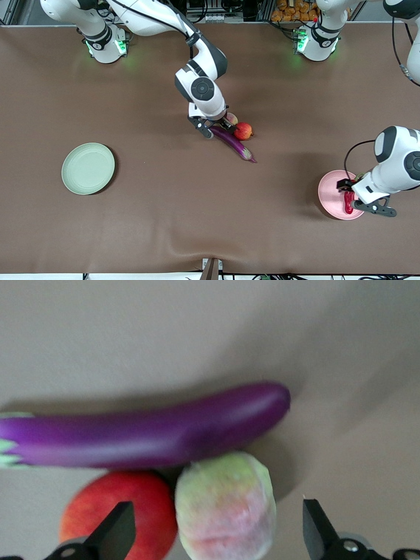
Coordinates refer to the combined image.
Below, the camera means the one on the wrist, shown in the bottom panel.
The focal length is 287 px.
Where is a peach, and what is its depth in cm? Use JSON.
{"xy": [225, 509], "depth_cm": 16.8}
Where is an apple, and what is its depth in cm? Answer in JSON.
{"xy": [151, 514], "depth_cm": 17.5}
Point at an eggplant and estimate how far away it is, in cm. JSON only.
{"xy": [147, 433], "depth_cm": 17.5}
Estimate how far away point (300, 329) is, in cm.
18.8
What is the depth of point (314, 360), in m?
0.194
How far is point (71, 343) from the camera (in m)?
0.192
